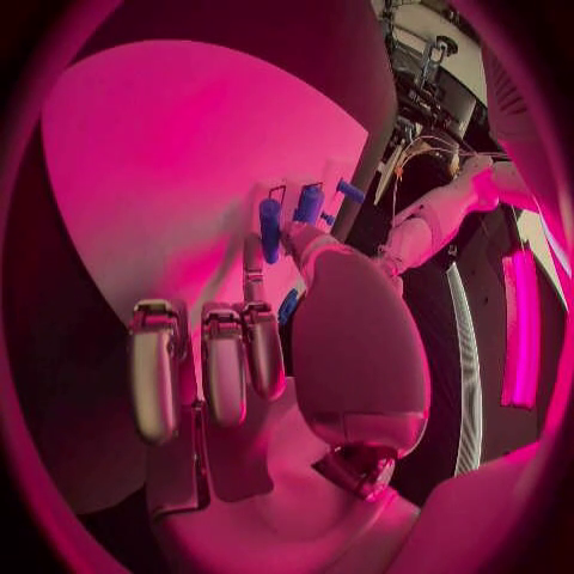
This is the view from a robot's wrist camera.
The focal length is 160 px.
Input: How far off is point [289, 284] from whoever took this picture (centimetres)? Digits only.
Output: 32.1
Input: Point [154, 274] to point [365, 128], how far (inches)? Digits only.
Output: 13.7
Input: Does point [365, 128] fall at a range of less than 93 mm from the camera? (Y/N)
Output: N.
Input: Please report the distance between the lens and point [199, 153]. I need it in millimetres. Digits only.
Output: 67
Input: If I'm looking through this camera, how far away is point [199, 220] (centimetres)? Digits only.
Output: 8.9
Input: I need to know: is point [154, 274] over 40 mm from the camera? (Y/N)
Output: Y.
